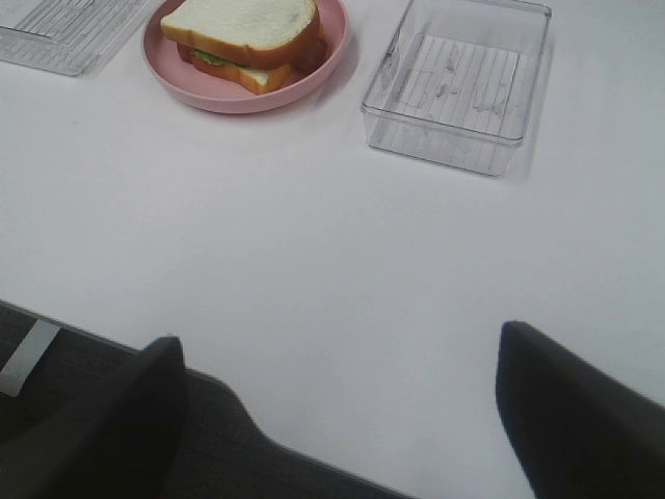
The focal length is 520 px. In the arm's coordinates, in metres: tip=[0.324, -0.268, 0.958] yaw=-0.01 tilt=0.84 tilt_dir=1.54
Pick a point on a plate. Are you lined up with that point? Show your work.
Plate: at (202, 90)
Going straight down, the gripper lands at: (314, 451)
Error right in the picture ≈ -0.112 m
Error up in the picture ≈ 0.325 m
Picture right, in the arm's axes = (cos(yaw), sin(yaw)) = (cos(-0.01), sin(-0.01)) = (1.000, -0.010)
Picture up, in the arm's axes = (-sin(yaw), cos(yaw)) = (0.010, 1.000)
Move = error right × picture right + error up × picture up = -0.112 × (1.000, -0.010) + 0.325 × (0.010, 1.000) = (-0.109, 0.326) m
New position = tip + move = (0.324, -0.268) + (-0.109, 0.326) = (0.215, 0.058) m
Distance to move = √((-0.109)² + 0.326²) = 0.344 m
Lined up (within 0.02 m)? 0.344 ≥ 0.02, so no
